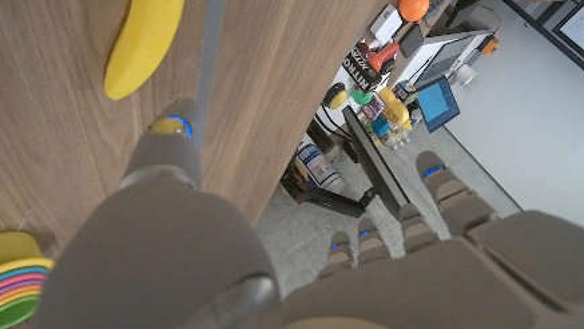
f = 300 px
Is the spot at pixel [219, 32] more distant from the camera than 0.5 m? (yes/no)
no
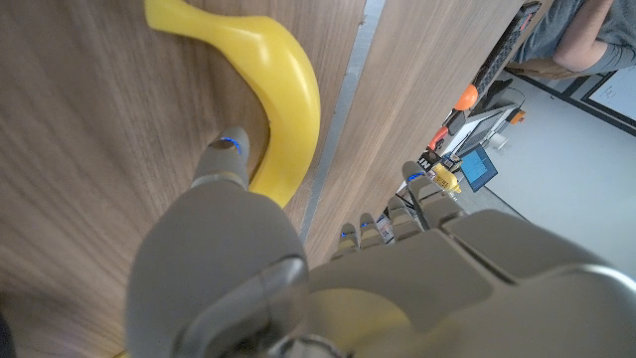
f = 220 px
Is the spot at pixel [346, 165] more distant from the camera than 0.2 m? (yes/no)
yes
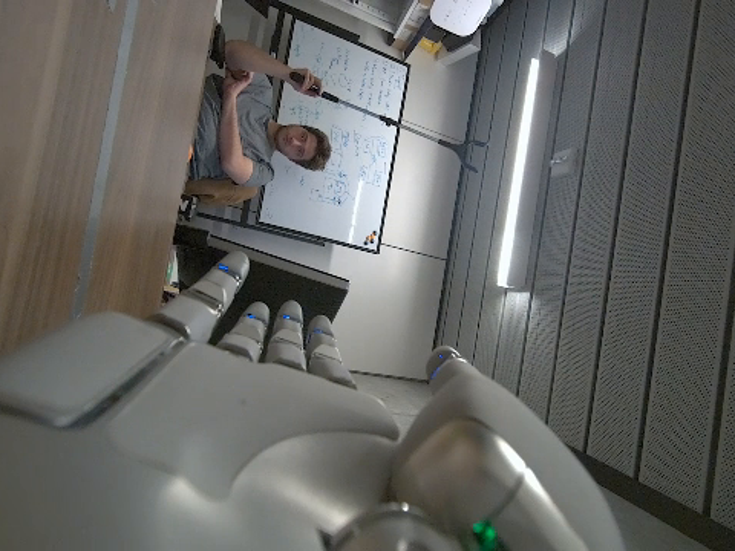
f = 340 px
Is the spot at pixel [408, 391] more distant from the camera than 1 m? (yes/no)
yes
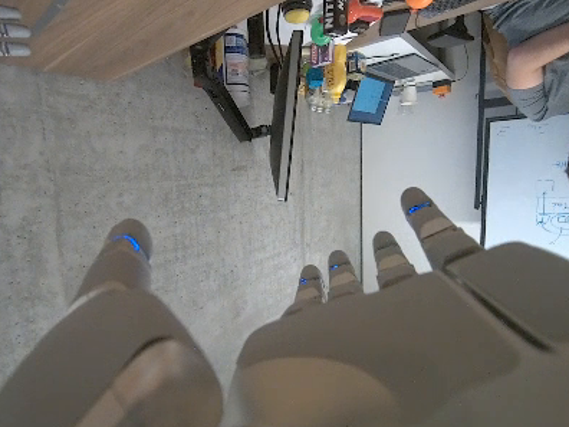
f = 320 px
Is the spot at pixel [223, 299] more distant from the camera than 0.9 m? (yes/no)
yes
